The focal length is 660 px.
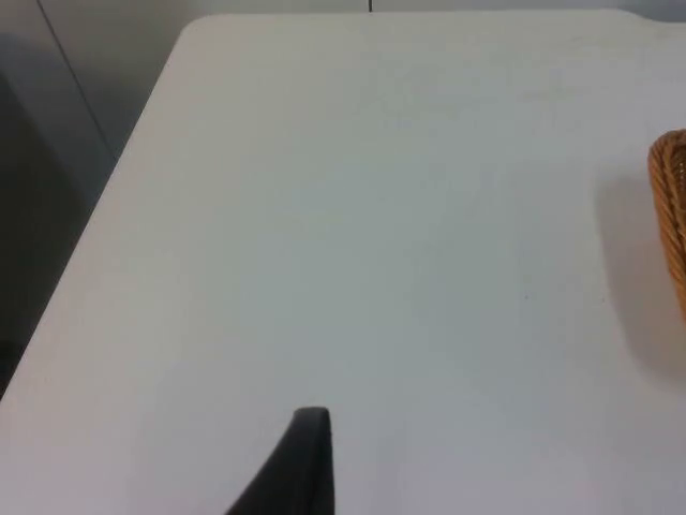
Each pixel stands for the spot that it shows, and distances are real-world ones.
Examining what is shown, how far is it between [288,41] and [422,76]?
166 mm

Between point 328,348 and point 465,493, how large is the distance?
5.33 inches

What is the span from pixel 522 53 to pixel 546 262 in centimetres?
29.1

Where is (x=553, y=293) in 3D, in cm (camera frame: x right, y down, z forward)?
(15.2, 1.8, 48.7)

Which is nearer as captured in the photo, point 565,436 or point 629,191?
point 565,436

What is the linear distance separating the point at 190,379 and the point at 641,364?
307 millimetres

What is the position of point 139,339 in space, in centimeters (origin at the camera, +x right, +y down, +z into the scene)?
(-15.2, 5.1, 48.4)

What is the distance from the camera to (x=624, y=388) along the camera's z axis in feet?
1.42

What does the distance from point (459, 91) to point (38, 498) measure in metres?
0.50

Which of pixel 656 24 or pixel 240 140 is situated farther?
pixel 656 24

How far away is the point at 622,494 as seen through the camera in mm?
390

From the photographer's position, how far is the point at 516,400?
433 millimetres

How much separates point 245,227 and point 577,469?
312 millimetres

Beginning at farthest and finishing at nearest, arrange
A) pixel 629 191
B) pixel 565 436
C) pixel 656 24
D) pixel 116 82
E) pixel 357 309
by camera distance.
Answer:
1. pixel 116 82
2. pixel 656 24
3. pixel 629 191
4. pixel 357 309
5. pixel 565 436

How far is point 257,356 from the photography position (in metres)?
0.47

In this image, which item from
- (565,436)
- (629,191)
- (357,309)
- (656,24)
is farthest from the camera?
(656,24)

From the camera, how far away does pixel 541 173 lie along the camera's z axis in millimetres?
573

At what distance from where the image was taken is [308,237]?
540 millimetres

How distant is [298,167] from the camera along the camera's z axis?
0.60 m

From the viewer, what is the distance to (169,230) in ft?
1.82

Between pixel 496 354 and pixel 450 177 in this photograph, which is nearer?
pixel 496 354

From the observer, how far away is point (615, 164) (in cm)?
57.3

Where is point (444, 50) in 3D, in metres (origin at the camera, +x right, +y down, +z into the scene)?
(0.104, -0.234, 0.708)
